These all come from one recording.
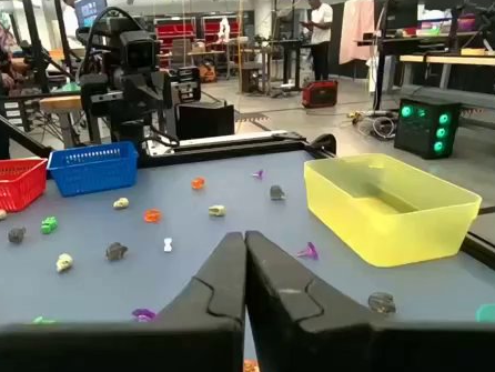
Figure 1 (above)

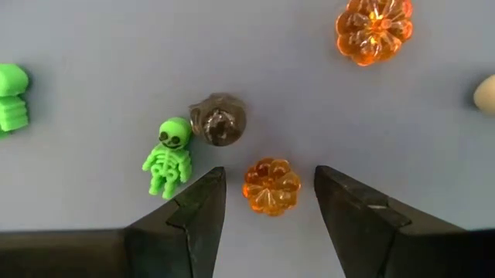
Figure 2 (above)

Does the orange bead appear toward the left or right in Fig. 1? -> left
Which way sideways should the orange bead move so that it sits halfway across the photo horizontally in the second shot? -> left
